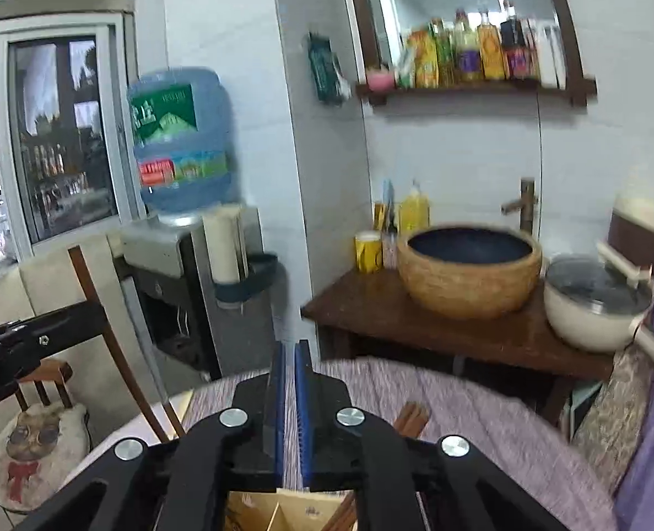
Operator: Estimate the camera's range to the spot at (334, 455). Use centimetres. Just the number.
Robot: 7.0
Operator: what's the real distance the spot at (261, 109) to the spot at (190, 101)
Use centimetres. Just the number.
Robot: 18.7
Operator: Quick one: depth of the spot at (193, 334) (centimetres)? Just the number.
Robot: 84.6
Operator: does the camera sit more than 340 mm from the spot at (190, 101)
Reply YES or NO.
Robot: YES
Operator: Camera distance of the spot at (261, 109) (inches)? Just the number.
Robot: 31.6
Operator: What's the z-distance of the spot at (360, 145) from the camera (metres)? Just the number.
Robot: 1.073
